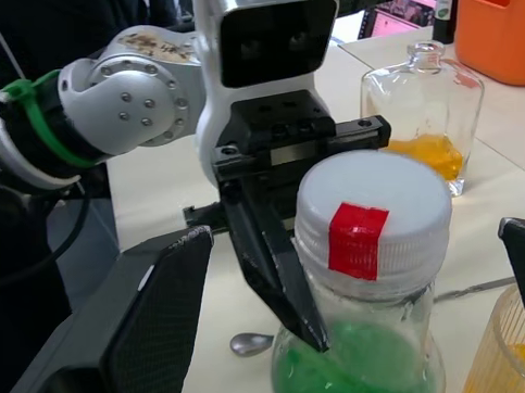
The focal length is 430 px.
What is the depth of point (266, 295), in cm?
12.4
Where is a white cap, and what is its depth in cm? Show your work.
Position in the image: (351, 184)
Edges: (296, 216), (448, 231)
Size in the image = √((448 - 296)² + (231 - 216)²) = 153 px
Physical size ≈ 3.3 cm
Depth = focal length × physical size / size in the image = 430 × 3.3 / 153 = 9.3 cm
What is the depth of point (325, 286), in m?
0.099
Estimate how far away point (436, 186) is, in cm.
9.7
